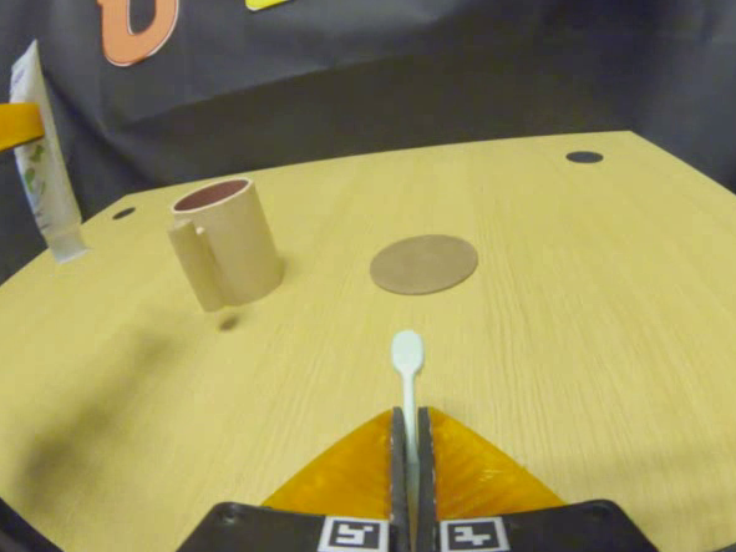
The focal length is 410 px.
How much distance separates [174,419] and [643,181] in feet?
1.61

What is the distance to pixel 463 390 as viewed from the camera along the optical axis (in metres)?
0.19

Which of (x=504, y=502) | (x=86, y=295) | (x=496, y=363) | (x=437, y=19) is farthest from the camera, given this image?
(x=437, y=19)

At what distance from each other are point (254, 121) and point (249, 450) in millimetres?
663

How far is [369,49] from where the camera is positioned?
0.53 m

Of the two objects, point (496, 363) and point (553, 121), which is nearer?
point (496, 363)

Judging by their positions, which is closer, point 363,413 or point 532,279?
point 363,413

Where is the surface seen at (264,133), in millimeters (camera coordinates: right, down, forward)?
(-199, -292, 680)

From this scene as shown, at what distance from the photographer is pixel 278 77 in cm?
60.1

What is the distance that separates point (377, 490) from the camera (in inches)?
3.57

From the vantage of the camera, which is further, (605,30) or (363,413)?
(605,30)

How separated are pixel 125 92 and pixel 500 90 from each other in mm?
838

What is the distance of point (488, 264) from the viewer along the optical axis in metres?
0.28

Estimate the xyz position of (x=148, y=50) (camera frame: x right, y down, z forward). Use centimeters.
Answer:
(-52.0, -54.4, 65.3)

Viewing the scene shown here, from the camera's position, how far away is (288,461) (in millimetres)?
170

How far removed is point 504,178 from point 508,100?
0.710ft

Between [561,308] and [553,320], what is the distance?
0.045 feet

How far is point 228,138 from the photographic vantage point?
70.8cm

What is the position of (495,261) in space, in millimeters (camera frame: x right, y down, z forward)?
(95, -12, 287)

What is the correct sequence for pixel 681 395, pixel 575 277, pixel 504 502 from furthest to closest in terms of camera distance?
pixel 575 277 > pixel 681 395 > pixel 504 502

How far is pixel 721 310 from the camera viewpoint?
6.75 inches

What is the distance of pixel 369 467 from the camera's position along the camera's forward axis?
0.336 ft

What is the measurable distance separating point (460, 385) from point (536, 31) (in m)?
0.57
